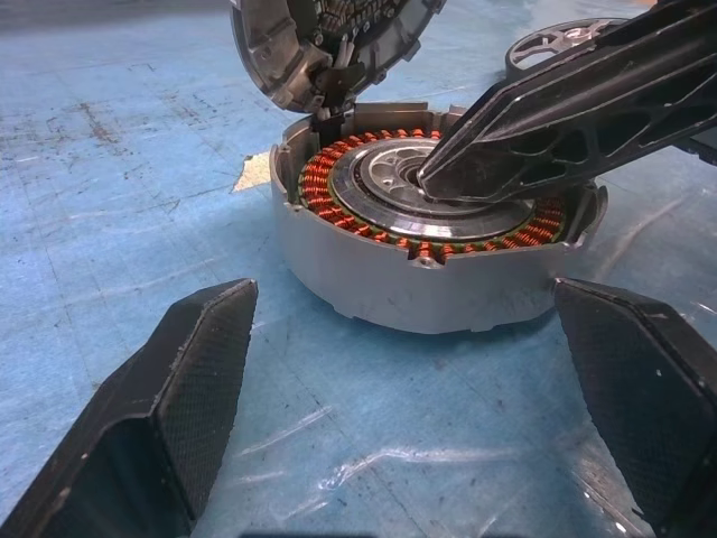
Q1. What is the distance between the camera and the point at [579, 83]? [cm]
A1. It's about 9.7 cm away.

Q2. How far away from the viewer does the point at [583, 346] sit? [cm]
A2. 8.9 cm.

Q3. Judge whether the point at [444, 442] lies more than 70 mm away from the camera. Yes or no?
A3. yes

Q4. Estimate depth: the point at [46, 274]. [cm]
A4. The point at [46, 274] sits about 13.2 cm away.

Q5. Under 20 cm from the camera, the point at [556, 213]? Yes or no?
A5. yes

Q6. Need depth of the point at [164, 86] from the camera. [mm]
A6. Around 253 mm.

